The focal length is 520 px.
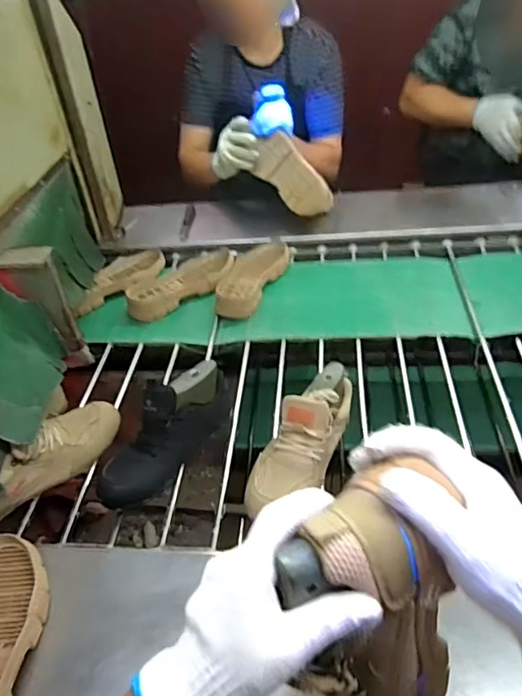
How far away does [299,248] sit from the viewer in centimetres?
124.8

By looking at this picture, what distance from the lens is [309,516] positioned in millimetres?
336

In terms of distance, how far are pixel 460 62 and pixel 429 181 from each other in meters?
0.312

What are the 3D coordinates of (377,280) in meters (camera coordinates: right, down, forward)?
(0.244, -0.137, 1.143)

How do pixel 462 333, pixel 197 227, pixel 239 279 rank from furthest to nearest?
pixel 197 227, pixel 239 279, pixel 462 333

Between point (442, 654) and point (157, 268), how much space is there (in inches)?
39.21

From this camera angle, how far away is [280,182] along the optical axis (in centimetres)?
126.5

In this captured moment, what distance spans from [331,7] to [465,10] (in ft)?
3.085

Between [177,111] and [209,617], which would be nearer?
[209,617]

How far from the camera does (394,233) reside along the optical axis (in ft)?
4.206

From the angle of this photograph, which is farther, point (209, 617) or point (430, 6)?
point (430, 6)

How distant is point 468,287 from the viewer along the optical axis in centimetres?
108.6

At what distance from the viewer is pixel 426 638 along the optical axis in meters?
0.376

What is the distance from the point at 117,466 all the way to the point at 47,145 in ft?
2.317

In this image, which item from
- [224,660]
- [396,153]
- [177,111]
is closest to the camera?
[224,660]

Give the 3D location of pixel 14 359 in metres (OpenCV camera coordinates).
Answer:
(-0.379, 0.019, 0.791)

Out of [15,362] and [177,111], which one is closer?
[15,362]

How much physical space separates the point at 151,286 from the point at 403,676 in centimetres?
91.3

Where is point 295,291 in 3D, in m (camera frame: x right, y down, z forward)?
(0.072, -0.115, 1.125)

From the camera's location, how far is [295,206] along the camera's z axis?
1.209 meters

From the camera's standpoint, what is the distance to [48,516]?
94.6 centimetres

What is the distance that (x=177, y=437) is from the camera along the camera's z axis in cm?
73.9

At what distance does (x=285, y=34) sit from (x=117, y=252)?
2.209 feet
